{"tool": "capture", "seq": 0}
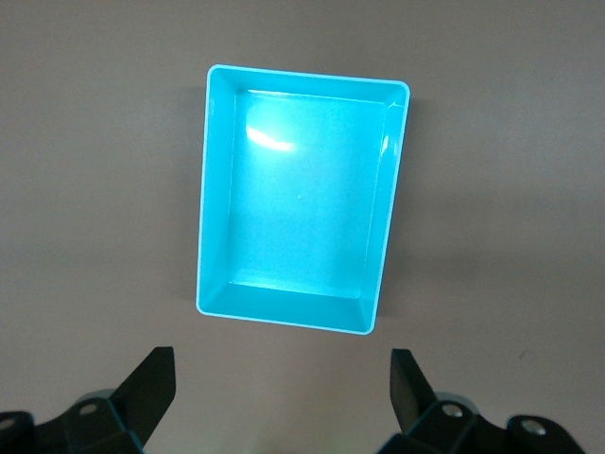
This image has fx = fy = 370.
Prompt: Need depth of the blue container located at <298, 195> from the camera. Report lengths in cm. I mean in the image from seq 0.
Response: 55.6

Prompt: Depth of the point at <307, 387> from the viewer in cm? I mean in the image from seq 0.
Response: 62.0

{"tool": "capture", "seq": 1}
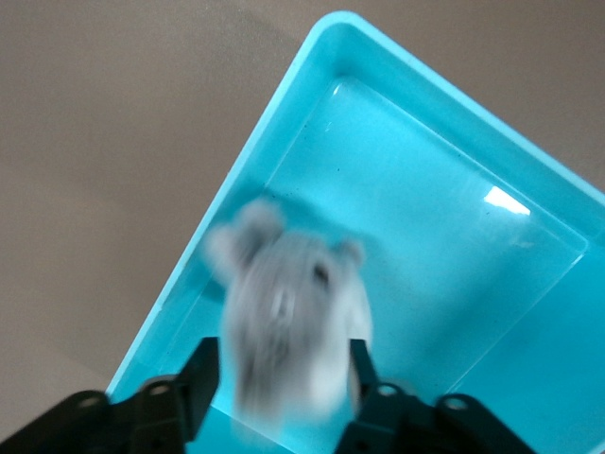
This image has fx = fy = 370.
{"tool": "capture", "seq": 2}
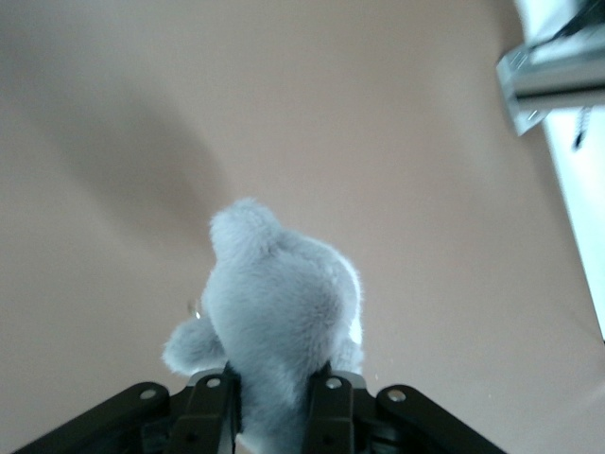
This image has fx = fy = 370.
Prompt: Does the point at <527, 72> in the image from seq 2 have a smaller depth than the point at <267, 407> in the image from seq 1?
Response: No.

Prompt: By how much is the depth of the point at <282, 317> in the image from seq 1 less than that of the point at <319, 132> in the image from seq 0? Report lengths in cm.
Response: 35.8

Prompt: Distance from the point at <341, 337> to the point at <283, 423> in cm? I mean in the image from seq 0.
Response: 19.3

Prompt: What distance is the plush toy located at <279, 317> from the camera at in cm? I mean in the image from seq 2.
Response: 12.2

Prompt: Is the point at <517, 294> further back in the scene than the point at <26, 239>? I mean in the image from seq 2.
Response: Yes.

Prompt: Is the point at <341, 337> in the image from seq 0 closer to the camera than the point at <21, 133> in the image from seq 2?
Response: No.

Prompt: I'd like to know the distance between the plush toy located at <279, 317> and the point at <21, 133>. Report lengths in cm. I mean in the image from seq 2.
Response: 24.2

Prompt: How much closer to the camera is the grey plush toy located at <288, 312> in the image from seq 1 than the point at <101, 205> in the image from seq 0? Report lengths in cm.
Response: 39.7

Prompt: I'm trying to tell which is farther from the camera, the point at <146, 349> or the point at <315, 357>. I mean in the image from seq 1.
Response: point at <146, 349>

